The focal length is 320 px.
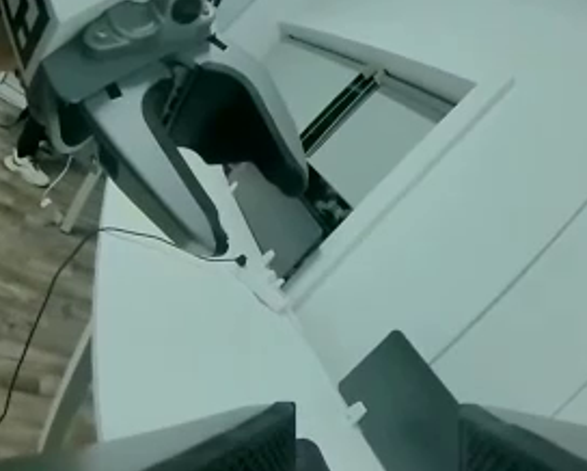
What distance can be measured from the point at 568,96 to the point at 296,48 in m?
1.96

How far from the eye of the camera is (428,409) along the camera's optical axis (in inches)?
23.56

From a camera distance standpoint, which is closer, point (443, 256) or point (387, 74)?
point (443, 256)

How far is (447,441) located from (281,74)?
2363 millimetres

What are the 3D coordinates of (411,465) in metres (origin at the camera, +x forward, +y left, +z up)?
(0.568, -0.225, -0.489)

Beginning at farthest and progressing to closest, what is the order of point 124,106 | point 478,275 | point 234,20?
1. point 234,20
2. point 478,275
3. point 124,106

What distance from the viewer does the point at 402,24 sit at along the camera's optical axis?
153.3 centimetres

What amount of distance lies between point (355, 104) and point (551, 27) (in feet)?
3.44

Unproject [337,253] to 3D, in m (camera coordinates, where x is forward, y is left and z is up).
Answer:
(1.138, -0.153, -0.065)

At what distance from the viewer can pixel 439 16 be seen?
4.576ft

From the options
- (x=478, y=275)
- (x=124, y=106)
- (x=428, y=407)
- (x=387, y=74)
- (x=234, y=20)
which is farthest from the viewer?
(x=234, y=20)

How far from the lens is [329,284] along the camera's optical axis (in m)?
1.16

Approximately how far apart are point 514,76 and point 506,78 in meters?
0.04

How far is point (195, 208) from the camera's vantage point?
16.0 centimetres

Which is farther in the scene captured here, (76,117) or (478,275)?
(478,275)

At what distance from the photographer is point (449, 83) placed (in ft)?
4.03

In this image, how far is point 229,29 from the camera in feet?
7.45

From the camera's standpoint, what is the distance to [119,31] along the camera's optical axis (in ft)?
0.47

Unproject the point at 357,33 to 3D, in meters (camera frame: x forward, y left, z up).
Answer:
(1.731, -0.330, 1.201)

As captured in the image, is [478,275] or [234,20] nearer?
[478,275]

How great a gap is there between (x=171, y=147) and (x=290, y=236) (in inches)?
42.48

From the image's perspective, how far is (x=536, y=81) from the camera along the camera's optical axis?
0.94 m

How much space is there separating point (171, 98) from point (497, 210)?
3.220 ft
